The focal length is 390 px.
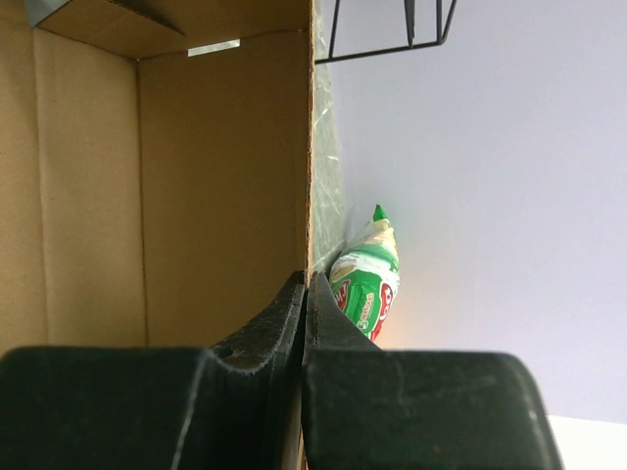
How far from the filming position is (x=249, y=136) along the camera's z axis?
18.0 centimetres

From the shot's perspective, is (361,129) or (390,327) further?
(390,327)

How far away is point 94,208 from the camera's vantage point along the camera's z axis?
189mm

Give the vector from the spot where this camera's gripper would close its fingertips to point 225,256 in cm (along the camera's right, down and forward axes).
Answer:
(-4.1, -0.7, 4.0)

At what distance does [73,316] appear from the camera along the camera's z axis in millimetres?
181

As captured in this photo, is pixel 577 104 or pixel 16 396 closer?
pixel 16 396

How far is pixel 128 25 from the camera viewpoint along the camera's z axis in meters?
0.16

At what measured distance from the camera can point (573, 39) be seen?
498 millimetres

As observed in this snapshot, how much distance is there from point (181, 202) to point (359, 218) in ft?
1.73

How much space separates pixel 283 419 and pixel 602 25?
0.63m

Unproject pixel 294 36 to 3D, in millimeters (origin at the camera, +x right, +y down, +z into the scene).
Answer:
(-11, -85, 166)

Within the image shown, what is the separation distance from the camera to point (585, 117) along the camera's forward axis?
0.53 meters

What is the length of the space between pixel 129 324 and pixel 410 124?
52.2 cm

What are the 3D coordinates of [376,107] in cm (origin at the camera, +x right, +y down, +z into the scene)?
(8.9, -20.0, 61.3)

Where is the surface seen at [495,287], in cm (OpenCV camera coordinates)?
(30.7, 9.6, 67.5)

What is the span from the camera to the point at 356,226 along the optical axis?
28.08 inches

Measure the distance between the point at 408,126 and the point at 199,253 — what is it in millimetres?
493

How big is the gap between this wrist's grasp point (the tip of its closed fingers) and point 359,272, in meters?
0.37

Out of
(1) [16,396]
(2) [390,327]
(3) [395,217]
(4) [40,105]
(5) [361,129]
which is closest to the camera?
(1) [16,396]

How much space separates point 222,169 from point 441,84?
48.3 centimetres

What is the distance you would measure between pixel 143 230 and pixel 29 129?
0.223 ft

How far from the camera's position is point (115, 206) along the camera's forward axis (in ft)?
0.65

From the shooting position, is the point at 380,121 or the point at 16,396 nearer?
the point at 16,396

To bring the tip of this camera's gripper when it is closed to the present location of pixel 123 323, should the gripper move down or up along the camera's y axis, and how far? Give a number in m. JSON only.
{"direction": "down", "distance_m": 0.029}

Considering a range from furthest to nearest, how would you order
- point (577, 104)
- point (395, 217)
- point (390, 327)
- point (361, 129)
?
point (390, 327) → point (395, 217) → point (361, 129) → point (577, 104)

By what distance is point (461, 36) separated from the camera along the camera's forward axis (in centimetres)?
53.6

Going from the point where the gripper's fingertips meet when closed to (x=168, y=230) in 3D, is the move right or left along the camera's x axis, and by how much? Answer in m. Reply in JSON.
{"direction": "left", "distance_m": 0.075}
